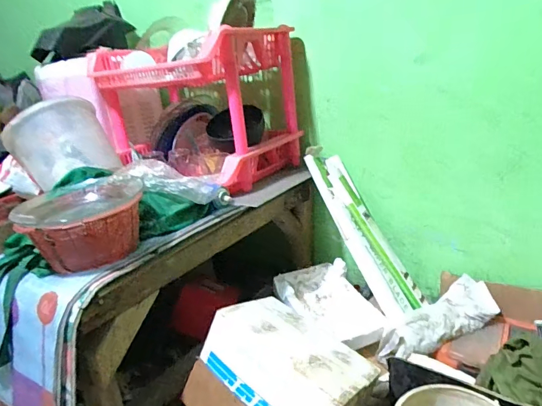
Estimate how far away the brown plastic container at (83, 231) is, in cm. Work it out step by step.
Opposite edges: (9, 220), (143, 186)
Actual span ≈ 23.9 cm
Apparent span = √((143 - 9)² + (220 - 186)²) = 138 px
Focal length ≈ 410 px
Depth = focal length · actual span / apparent span = 410 · 23.9 / 138 = 71.0 cm
